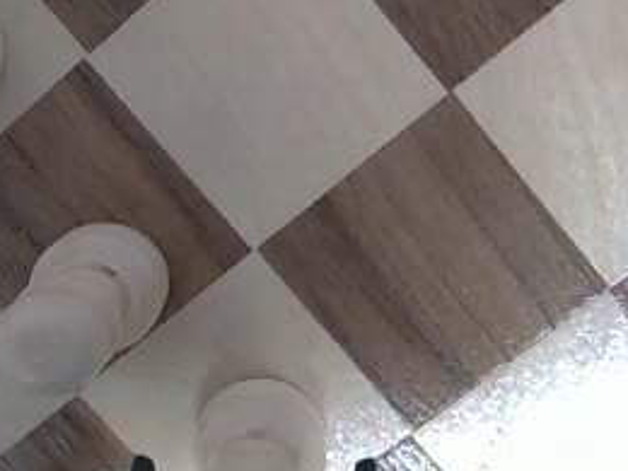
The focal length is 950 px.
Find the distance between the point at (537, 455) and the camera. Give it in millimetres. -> 121 millimetres
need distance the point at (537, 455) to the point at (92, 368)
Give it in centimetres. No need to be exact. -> 6 centimetres
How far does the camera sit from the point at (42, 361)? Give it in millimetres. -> 91 millimetres
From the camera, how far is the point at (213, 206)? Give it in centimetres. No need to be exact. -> 11 centimetres
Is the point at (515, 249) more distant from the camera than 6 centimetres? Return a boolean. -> true
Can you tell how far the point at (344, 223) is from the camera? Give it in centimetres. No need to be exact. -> 11 centimetres
